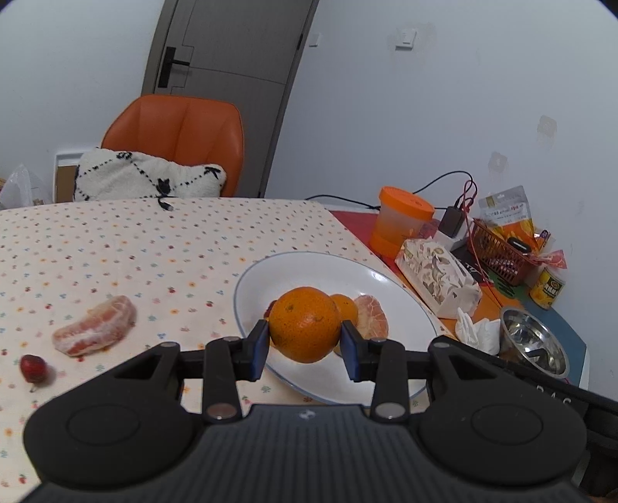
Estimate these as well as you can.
Query: Reading this image like a line of Arabic text, which would you reach first, the peeled pomelo segment at x=106, y=324 or the small fruit at x=303, y=320?
A: the peeled pomelo segment B: the small fruit
Result: B
Query: After mirroring the image left-to-right, would the small fruit at x=303, y=320 sit to the right or left of the peeled pomelo segment at x=106, y=324?
A: left B: right
Result: A
